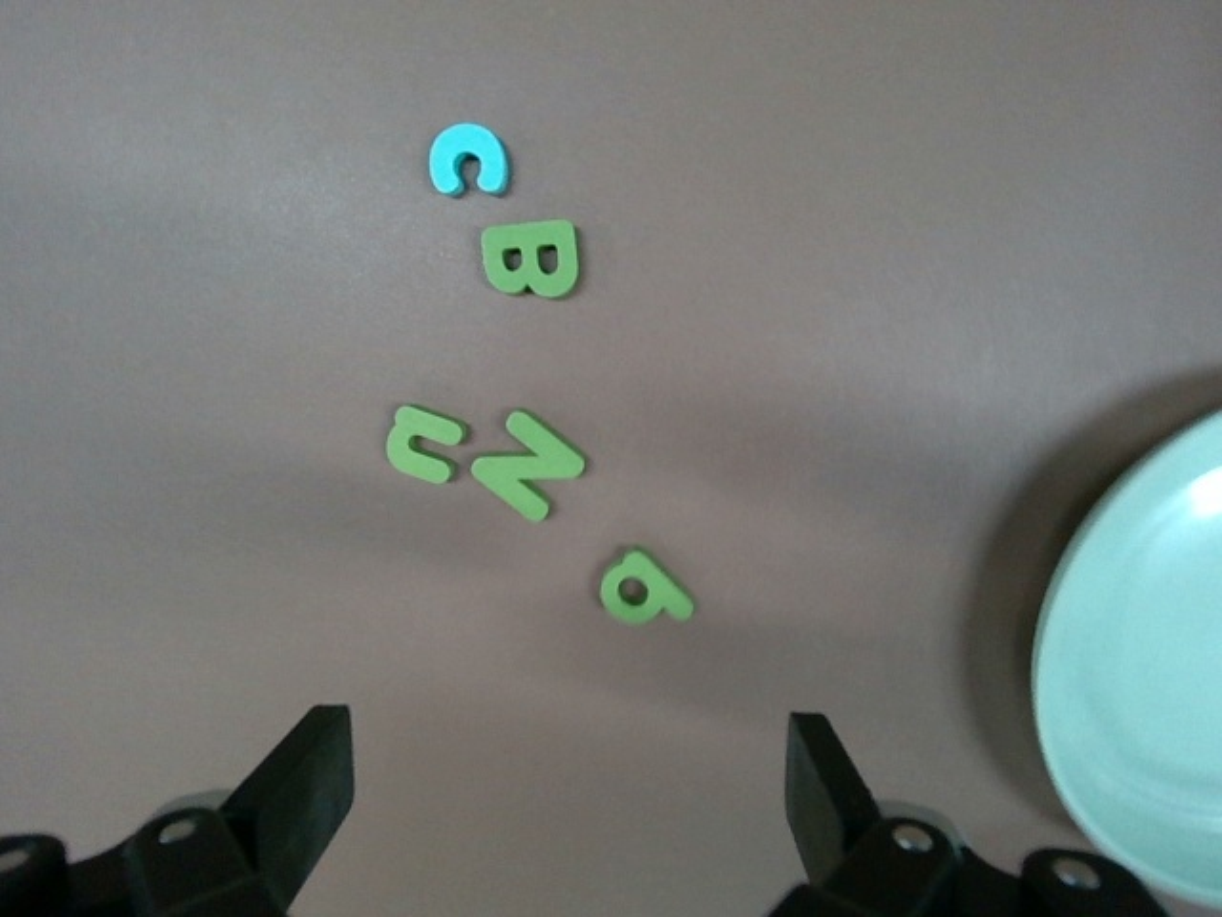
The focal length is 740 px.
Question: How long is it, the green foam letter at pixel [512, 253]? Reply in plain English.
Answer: Best guess, 32 millimeters.

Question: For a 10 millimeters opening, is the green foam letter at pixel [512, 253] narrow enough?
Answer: no

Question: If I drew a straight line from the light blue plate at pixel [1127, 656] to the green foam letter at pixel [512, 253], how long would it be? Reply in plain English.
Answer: Roughly 272 millimeters in a straight line.

